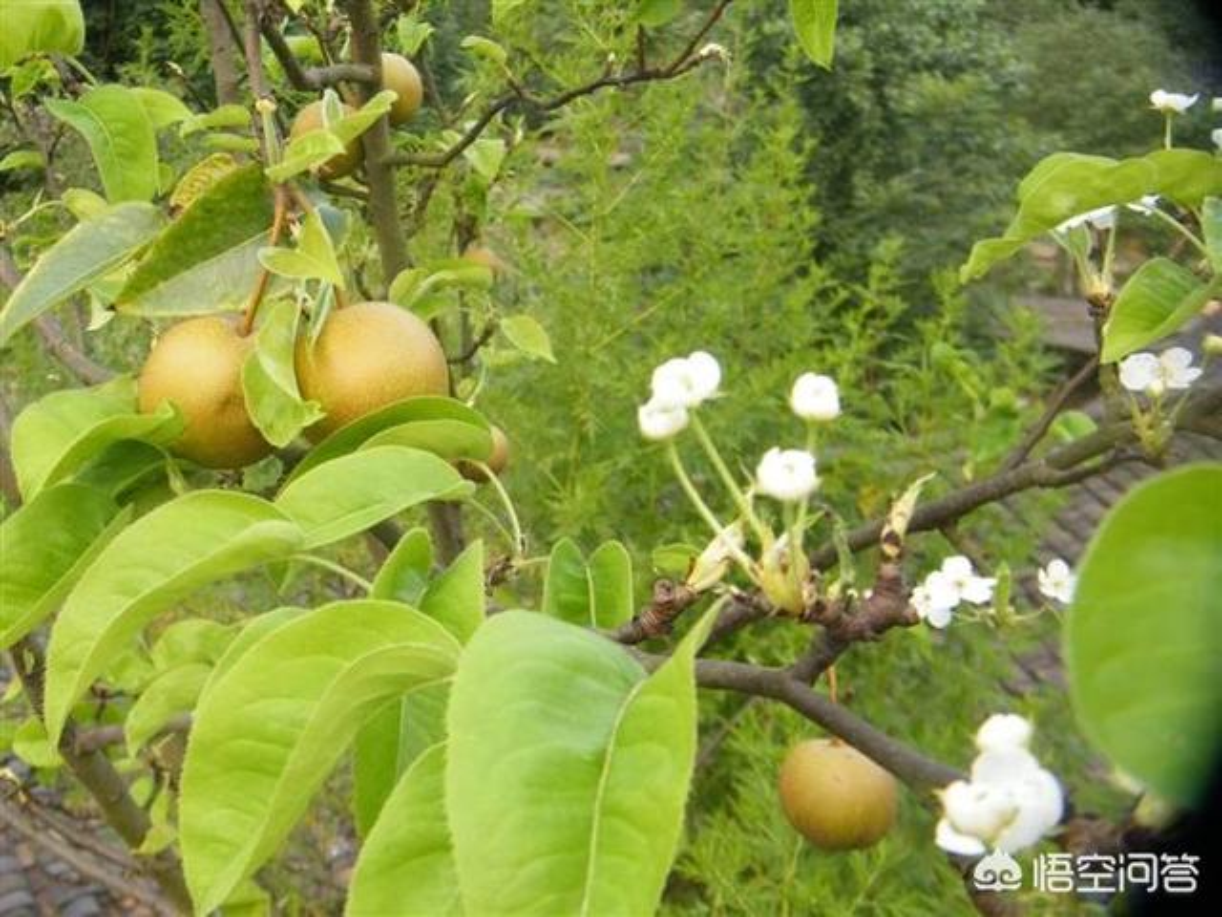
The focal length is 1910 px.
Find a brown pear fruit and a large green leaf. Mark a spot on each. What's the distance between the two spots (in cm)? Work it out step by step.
Brown pear fruit: pixel (369, 363), depth ≈ 81.8 cm
Large green leaf: pixel (155, 581), depth ≈ 69.5 cm
Difference across the image ≈ 10.6 cm
Depth difference = 81.8 - 69.5 = 12.3 cm
Total distance = sqrt(difference across the image^2 + depth difference^2) = sqrt(10.6^2 + 12.3^2) = 16.2 cm
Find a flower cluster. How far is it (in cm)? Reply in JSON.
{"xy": [768, 478], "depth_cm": 66.2}
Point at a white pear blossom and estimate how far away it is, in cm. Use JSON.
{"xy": [999, 795], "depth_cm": 57.2}
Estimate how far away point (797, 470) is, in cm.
66.1
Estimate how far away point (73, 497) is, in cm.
77.9
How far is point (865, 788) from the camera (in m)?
1.04
